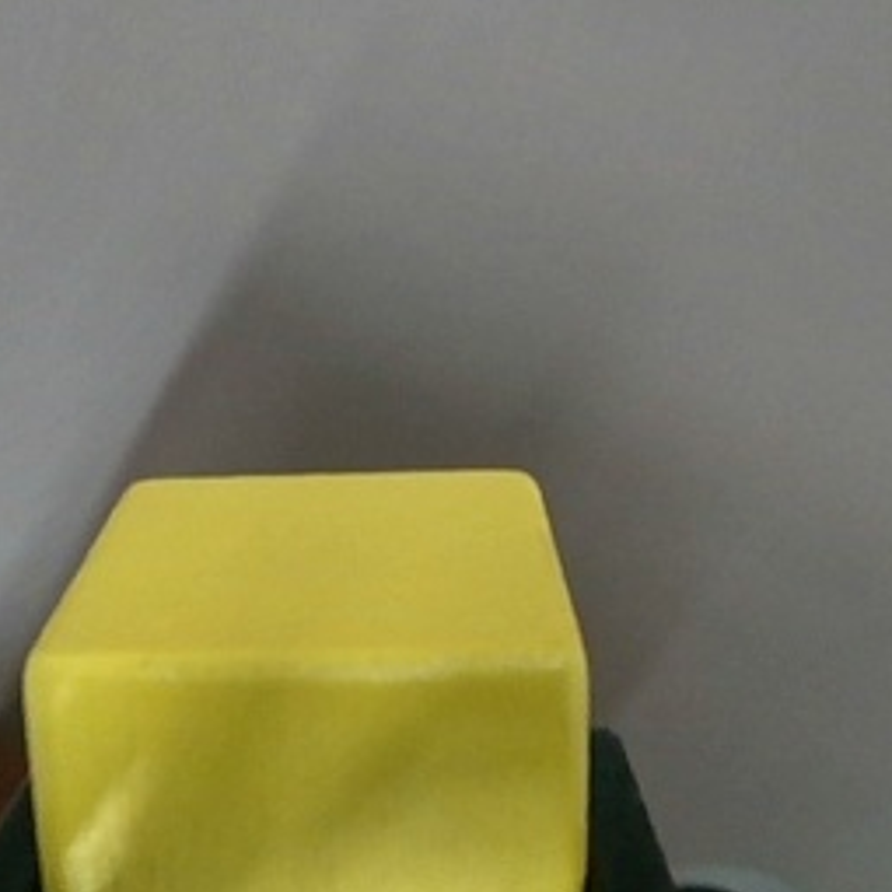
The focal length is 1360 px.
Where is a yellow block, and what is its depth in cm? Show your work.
Pixel: (313, 683)
Edge pixels: (37, 807), (587, 800)
Size in the image = √((587 - 37)² + (807 - 800)²) = 550 px
Real size ≈ 4.9 cm
Depth = focal length · real size / size in the image = 1360 · 4.9 / 550 = 12.1 cm
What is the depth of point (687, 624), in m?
0.412
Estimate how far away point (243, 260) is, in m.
0.382
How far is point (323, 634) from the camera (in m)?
0.123
